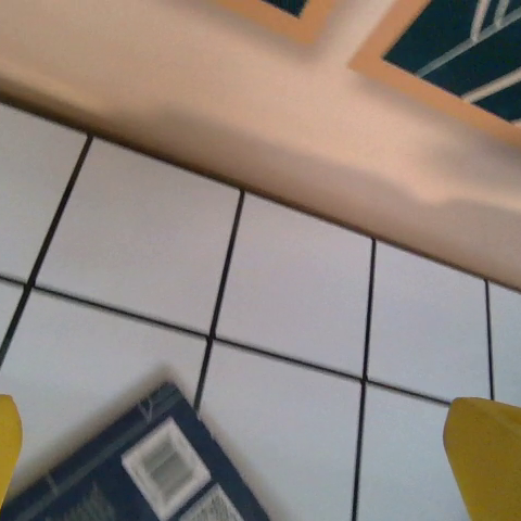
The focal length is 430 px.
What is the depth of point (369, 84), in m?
0.20
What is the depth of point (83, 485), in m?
0.19
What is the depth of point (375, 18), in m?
0.17
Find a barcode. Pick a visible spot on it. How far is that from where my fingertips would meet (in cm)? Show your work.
Where the fingertips would meet: at (231, 419), depth ≈ 9.4 cm
Barcode: at (165, 467), depth ≈ 20.8 cm
Forward = object depth − fingertip depth = 20.8 − 9.4 = 11.4 cm
Right of the fingertips ≈ -3.0 cm
Down from the fingertips ≈ 6.5 cm
Straight-line distance = √(forward² + right² + down²) = √(11.4² + (-3.0)² + 6.5²) = 13.5 cm
